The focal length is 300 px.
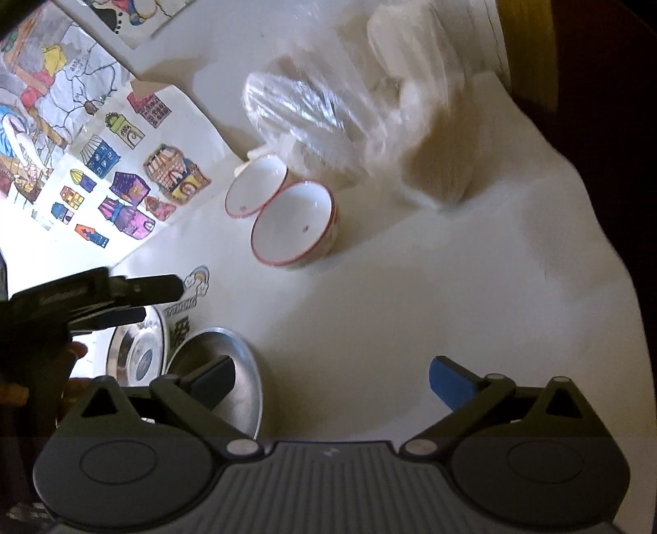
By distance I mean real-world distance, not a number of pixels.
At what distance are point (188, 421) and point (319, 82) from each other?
21.5cm

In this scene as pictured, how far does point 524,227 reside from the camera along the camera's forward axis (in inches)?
7.99

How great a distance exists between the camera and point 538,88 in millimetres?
192

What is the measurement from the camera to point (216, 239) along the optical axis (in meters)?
0.383

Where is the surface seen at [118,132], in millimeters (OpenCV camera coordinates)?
(-289, -205, 297)

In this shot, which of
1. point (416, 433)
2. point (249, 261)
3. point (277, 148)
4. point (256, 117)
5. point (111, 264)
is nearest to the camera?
point (416, 433)

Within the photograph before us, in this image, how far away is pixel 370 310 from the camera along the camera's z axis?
0.242 metres

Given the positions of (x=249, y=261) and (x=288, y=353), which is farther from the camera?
(x=249, y=261)

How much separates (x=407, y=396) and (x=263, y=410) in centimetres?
10.1

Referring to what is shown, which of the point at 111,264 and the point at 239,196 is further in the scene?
the point at 111,264

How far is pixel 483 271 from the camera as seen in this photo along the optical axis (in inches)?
8.22

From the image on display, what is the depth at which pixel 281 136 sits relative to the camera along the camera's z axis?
266mm

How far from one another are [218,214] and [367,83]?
29.7 centimetres

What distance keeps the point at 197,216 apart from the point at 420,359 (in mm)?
387

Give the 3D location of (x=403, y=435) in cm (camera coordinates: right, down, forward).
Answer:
(4.9, 10.5, 18.9)

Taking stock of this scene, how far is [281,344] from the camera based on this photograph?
268mm

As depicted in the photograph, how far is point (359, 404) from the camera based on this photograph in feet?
0.701

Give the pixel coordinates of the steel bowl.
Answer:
[242, 370]
